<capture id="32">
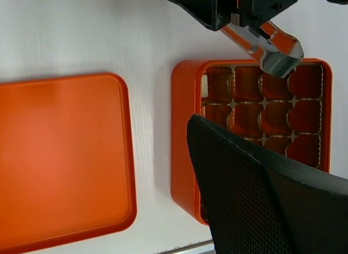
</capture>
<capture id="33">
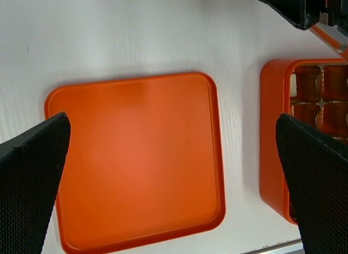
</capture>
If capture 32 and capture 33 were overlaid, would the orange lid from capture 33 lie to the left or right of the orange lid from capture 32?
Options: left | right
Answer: right
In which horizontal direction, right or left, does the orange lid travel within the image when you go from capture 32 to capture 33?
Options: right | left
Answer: right
